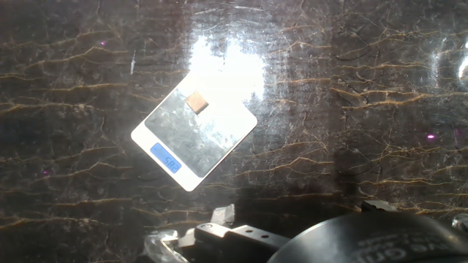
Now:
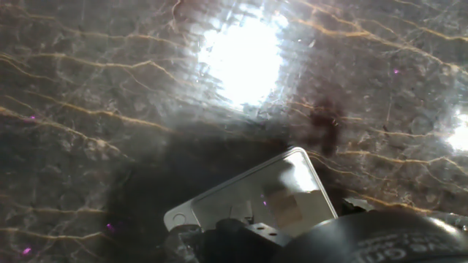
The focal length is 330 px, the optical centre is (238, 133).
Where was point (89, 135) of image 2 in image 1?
[73, 103]
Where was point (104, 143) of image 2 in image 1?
[83, 105]
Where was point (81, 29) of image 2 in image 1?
[49, 43]
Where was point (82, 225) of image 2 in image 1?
[86, 160]
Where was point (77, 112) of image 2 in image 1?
[62, 92]
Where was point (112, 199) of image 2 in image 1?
[99, 138]
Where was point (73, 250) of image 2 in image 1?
[86, 178]
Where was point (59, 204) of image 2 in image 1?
[69, 152]
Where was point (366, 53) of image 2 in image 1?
out of view
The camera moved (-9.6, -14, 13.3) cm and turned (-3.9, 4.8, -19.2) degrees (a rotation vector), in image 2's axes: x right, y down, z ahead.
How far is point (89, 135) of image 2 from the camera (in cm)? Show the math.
Match in image 1: (73, 103)
Lens distortion: small
Corrected for the turn = (73, 103) rotated by (3.9, -4.8, 19.2) degrees = (59, 18)
Disparity in y = 18 - 135 = -117 px
Pixels from centre = 18 - 133 = -115 px
Depth = (focal length * move down - pixels from centre * move ahead) / disparity = (330 * (-14) - (-115) * 13.3) / (-117) = (-4620 - (-1529.5)) / (-117) = -3090.5 / (-117) = 26.4 cm
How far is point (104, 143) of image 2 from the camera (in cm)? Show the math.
Match in image 1: (83, 105)
Lens distortion: small
Corrected for the turn = (83, 105) rotated by (3.9, -4.8, 19.2) degrees = (69, 24)
Disparity in y = 24 - 143 = -119 px
Pixels from centre = 24 - 133 = -109 px
Depth = (focal length * move down - pixels from centre * move ahead) / disparity = (330 * (-14) - (-109) * 13.3) / (-119) = (-4620 - (-1449.7)) / (-119) = -3170.3 / (-119) = 26.6 cm
